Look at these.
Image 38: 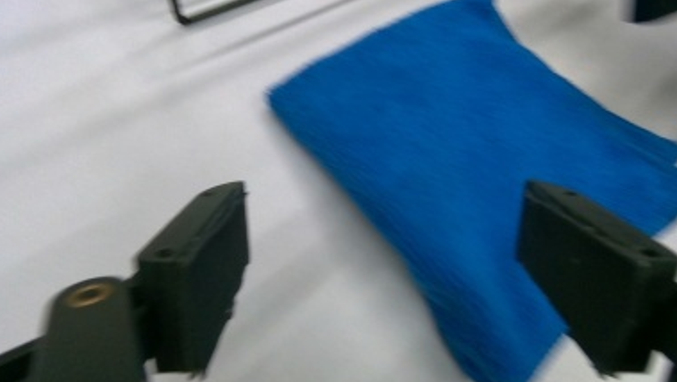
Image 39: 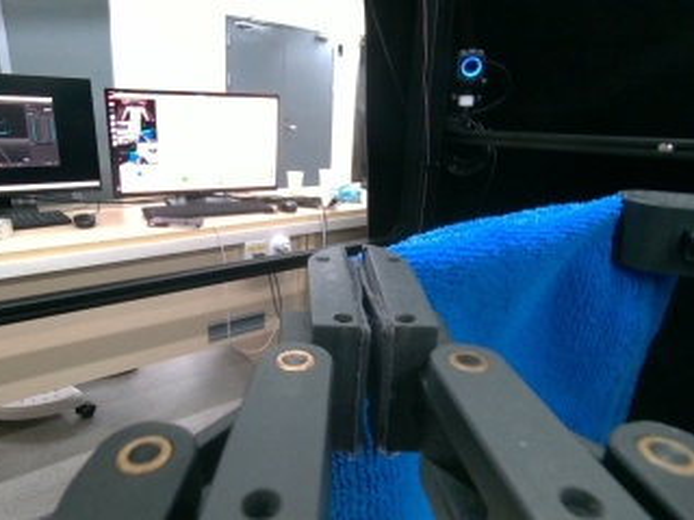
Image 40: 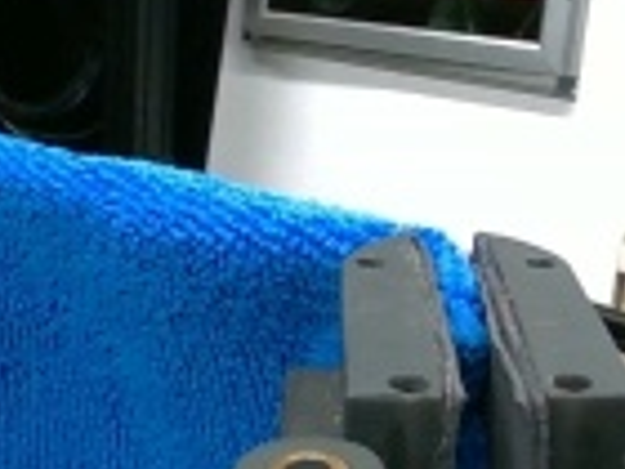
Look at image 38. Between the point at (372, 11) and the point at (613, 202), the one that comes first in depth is the point at (613, 202).
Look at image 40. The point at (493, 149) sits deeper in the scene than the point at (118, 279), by 1318 millimetres.
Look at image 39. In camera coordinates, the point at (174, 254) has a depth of 1327 millimetres.
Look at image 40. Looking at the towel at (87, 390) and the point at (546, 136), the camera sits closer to the towel at (87, 390).
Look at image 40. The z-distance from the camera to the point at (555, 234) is 1437 millimetres.
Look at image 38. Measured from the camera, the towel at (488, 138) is 185 millimetres away.
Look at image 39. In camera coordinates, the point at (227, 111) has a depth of 1680 millimetres.
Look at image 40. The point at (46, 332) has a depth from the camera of 174 millimetres.
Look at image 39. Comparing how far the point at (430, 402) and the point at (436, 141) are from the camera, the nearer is the point at (430, 402).
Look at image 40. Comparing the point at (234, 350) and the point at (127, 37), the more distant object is the point at (127, 37).
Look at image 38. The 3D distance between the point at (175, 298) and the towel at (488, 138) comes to 164 millimetres.
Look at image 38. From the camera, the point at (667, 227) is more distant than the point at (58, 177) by 32 millimetres.
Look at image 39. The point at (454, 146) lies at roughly 1447 millimetres from the camera.
